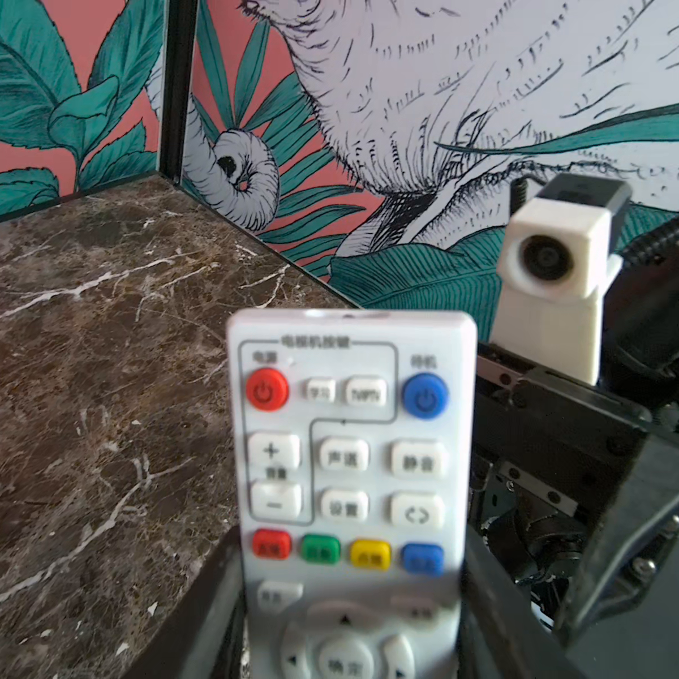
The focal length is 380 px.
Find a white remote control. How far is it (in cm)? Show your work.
Pixel: (351, 385)
Edge pixels: (238, 494), (467, 494)
Size in pixels = 467 - 238 = 229 px
True size ≈ 4.7 cm
Distance from the camera = focal length · true size / size in pixels = 380 · 4.7 / 229 = 7.8 cm
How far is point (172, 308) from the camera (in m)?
0.52
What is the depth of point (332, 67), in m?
0.57
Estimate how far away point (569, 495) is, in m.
0.17
